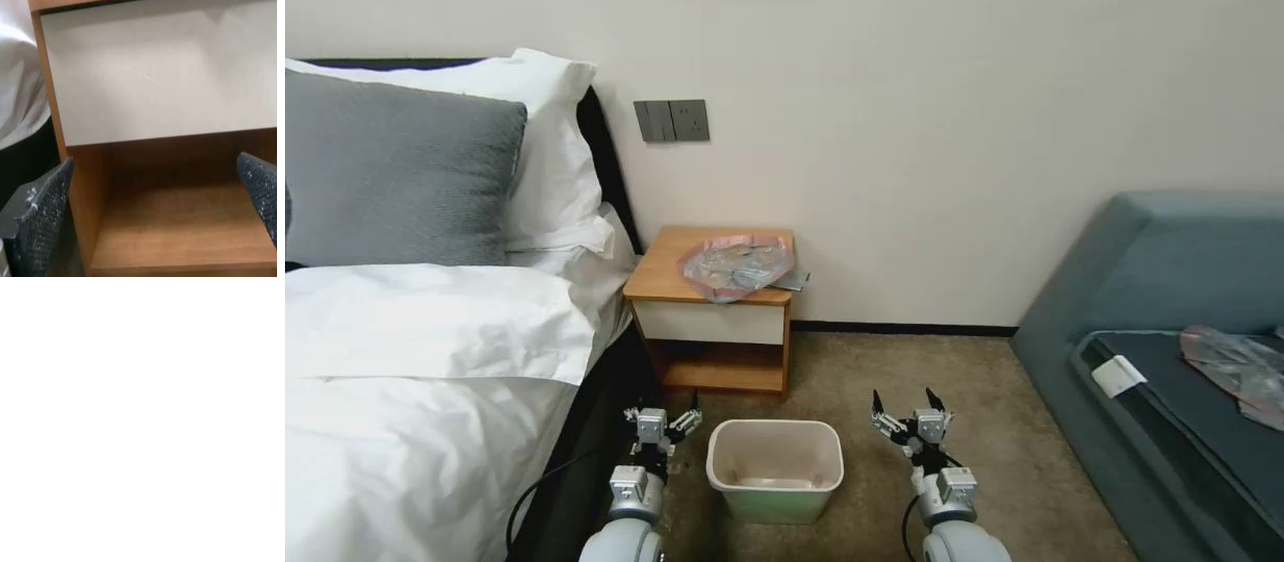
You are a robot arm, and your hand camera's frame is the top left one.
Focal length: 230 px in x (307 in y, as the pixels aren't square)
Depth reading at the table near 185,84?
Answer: The table near 185,84 appears at a camera distance of 323 millimeters.
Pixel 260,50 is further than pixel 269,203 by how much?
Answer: The range offset of pixel 260,50 beyond pixel 269,203 is 199 millimeters.
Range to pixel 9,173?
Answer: The z-distance from the camera to pixel 9,173 is 383 millimeters.
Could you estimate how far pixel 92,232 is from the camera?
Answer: Judging by eye, pixel 92,232 is 495 millimeters from the camera.
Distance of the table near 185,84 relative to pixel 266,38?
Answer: The vector from pixel 266,38 to the table near 185,84 has a length of 112 millimeters.
